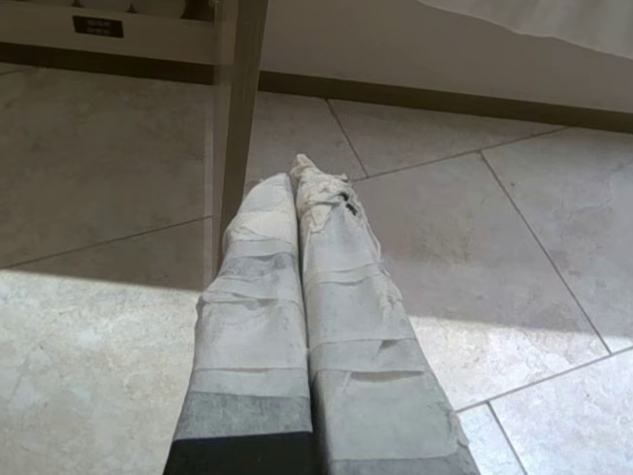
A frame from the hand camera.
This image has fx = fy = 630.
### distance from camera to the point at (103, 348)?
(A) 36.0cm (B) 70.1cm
B

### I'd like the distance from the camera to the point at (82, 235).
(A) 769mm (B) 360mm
A

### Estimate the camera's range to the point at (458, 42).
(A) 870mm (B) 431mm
A

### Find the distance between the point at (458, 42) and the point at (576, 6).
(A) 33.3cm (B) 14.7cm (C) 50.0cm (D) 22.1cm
B

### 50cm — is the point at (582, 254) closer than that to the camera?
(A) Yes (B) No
B

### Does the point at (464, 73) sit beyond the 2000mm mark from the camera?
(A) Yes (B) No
B

